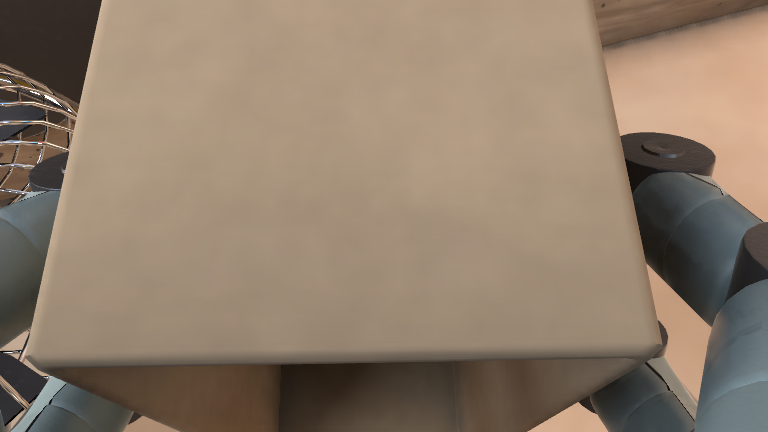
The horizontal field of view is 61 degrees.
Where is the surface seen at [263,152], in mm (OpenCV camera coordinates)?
(-13, -7, 70)

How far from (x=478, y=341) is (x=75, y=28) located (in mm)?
459

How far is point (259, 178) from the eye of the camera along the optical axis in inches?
2.69

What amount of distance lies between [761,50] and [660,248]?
0.590 metres

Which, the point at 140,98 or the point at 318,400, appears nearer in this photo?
the point at 140,98

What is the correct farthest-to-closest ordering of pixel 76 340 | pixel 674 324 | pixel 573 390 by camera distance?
pixel 674 324, pixel 573 390, pixel 76 340

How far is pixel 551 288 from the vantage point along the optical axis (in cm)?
6.3

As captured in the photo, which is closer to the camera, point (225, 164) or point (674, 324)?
point (225, 164)

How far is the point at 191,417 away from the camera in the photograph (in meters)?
0.106

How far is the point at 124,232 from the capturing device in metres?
0.065

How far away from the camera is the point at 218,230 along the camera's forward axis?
66mm

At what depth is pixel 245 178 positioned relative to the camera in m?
0.068

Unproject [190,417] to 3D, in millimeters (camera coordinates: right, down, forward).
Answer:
(-32, 33, 105)

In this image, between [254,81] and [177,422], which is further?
[177,422]

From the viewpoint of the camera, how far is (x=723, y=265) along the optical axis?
0.271 feet

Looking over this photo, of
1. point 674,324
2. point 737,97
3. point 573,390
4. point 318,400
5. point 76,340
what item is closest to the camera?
point 76,340

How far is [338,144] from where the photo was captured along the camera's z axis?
0.070 meters

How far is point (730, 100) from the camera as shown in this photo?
1.770ft

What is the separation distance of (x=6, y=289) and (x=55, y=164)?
0.088ft

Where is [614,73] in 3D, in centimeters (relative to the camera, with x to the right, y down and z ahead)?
(20.7, -12.8, 58.0)

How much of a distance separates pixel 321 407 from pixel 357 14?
0.491 ft

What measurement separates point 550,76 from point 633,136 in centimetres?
4.4

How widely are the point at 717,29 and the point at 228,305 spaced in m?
0.663
